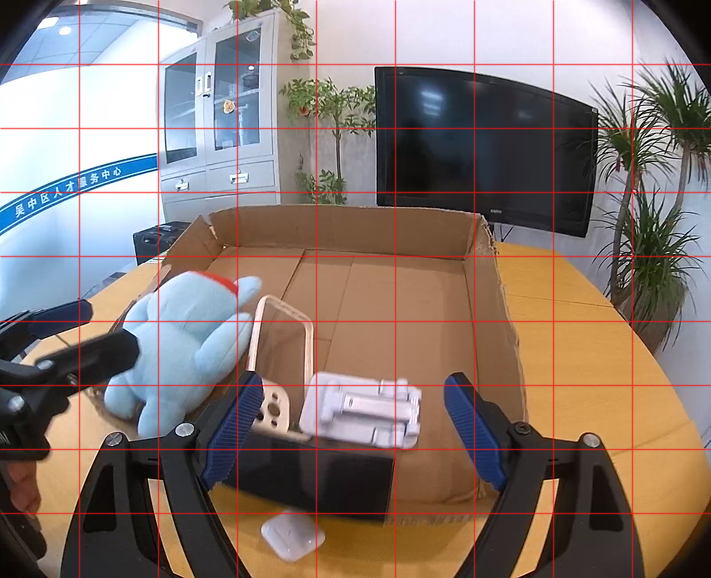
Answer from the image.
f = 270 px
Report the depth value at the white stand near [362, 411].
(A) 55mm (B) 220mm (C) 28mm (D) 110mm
B

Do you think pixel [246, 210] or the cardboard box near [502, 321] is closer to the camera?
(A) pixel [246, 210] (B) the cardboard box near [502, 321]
B

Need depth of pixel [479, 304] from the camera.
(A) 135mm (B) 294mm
B

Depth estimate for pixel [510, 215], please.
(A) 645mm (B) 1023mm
B

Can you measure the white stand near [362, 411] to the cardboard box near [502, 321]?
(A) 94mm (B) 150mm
B

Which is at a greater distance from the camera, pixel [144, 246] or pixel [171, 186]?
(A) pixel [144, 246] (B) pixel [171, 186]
B

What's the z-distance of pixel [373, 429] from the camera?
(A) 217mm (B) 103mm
A

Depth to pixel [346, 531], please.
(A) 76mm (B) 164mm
B

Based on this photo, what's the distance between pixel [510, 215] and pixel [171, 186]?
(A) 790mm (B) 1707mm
B

